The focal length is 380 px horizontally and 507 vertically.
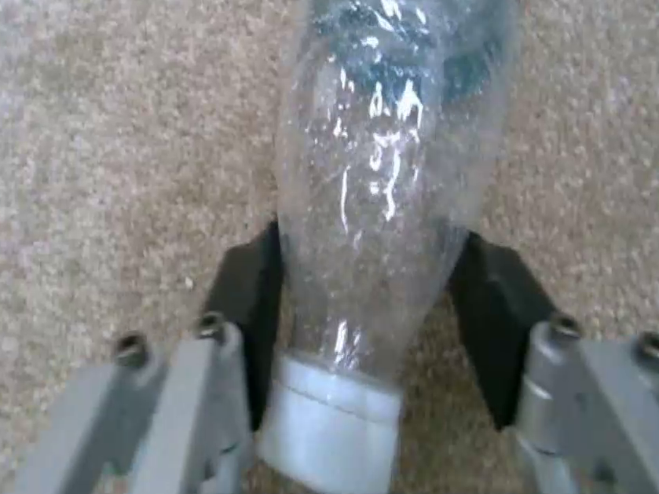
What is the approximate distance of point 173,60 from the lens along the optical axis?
0.15 metres

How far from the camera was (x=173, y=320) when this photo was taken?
0.13m

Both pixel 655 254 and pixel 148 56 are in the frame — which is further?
pixel 148 56

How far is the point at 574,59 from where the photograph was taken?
0.14 m

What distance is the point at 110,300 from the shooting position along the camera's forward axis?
13.0 centimetres

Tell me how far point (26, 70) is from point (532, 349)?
19.4cm

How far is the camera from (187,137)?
0.470 feet

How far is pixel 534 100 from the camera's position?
0.14 m

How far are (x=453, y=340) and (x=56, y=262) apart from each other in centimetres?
14.1

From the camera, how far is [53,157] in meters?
0.15

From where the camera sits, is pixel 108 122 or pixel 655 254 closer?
pixel 655 254

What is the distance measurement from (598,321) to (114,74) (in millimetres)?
188

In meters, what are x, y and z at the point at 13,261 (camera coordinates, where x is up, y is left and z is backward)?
(-0.004, 0.114, -0.137)

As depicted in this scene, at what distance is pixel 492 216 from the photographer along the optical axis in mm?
131

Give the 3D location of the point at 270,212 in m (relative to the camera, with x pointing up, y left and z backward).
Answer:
(0.009, 0.021, -0.134)

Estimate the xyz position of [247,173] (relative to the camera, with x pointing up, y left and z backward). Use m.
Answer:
(0.020, 0.030, -0.138)

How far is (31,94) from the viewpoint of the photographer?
5.99 inches

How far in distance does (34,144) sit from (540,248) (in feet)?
0.61

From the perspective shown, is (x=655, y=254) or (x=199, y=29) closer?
(x=655, y=254)

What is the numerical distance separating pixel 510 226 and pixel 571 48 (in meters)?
0.06

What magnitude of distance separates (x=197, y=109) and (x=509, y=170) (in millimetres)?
115
